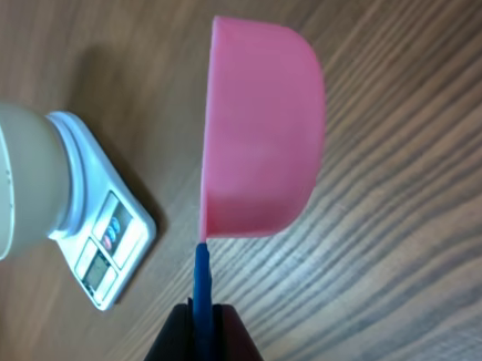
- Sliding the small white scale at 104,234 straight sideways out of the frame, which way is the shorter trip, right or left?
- Left.
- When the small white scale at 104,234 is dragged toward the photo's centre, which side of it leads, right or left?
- Right.
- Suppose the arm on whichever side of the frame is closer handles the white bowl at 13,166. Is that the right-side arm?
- No.
